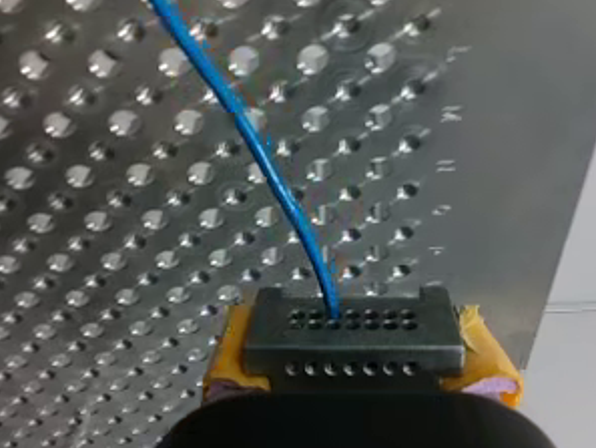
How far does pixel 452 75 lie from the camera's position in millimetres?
180

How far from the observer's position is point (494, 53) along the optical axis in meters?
0.175

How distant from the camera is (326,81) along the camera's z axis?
0.183 m

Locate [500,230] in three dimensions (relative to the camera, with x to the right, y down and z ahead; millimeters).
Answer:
(75, 2, 220)

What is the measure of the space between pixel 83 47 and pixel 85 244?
79 mm

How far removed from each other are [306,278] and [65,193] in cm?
9.2

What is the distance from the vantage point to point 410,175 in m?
0.205

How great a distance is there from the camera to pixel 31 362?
279mm

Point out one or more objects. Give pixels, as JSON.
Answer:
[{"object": "blue cable", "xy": [269, 165]}, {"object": "black holed block", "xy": [356, 332]}]

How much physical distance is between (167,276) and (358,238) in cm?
7.6

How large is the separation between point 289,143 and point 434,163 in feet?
0.161

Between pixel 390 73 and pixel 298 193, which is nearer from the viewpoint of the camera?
pixel 390 73

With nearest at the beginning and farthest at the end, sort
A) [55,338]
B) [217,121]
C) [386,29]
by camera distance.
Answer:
[386,29]
[217,121]
[55,338]

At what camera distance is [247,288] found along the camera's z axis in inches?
9.60

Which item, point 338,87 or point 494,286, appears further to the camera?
point 494,286

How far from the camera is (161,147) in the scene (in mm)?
201

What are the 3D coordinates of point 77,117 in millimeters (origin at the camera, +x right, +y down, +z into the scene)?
(-68, -33, 194)

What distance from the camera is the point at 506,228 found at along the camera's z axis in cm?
21.9
